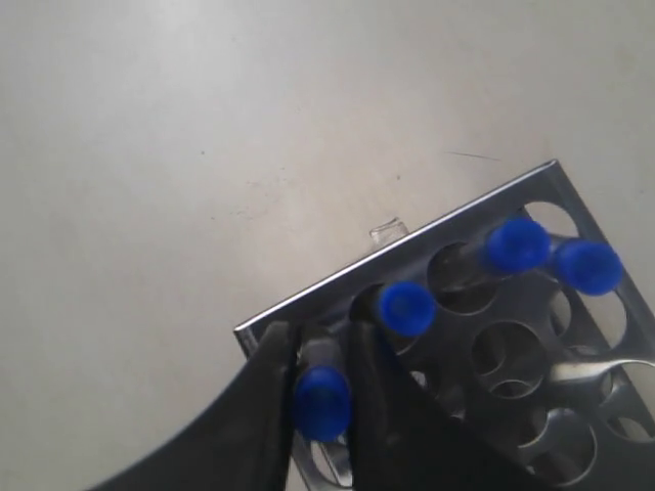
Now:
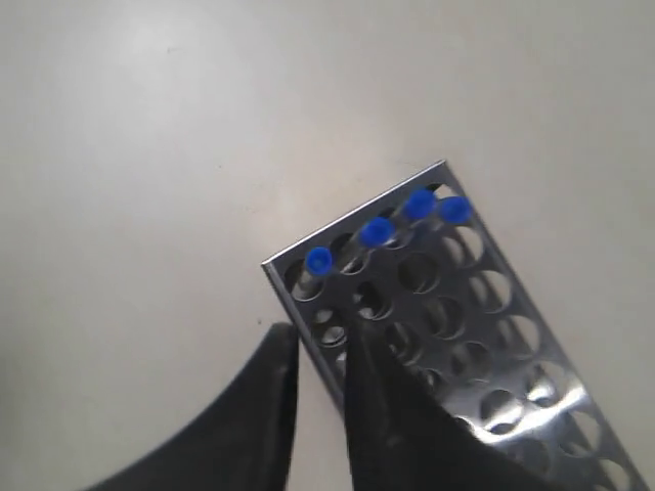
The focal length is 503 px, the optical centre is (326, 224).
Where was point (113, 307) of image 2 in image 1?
[47, 348]
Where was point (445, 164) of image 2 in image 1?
[555, 167]
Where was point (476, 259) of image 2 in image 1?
[608, 338]
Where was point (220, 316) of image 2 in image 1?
[194, 369]
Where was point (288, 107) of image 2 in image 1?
[301, 70]
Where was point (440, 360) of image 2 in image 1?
out of view
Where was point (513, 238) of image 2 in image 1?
[631, 274]
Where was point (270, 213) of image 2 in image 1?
[271, 223]
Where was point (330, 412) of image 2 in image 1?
out of view
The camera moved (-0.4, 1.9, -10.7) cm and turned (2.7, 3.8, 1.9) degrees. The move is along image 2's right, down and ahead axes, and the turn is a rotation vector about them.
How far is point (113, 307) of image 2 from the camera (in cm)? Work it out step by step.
In image 1: (47, 348)
Lens distortion: small
With the camera's turn undone = (47, 348) rotated by (-2.7, -3.8, -1.9) degrees = (2, 389)
Disparity in x = 2 − 113 = -111 px
Pixels from centre = 2 − 326 = -324 px
Depth = (focal length × move right − pixels from centre × move ahead) ÷ disparity = (503 × (-0.4) − (-324) × (-10.7)) ÷ (-111) = (-201.2 − 3466.8) ÷ (-111) = -3668 ÷ (-111) = 33.0 cm
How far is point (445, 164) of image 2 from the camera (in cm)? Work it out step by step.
In image 1: (555, 167)
Lens distortion: small
With the camera's turn undone = (555, 167) rotated by (-2.7, -3.8, -1.9) degrees = (513, 185)
Disparity in x = 513 − 445 = 68 px
Pixels from centre = 513 − 326 = 187 px
Depth = (focal length × move right − pixels from centre × move ahead) ÷ disparity = (503 × (-0.4) − 187 × (-10.7)) ÷ 68 = (-201.2 − (-2000.9)) ÷ 68 = 1799.7 ÷ 68 = 26.5 cm
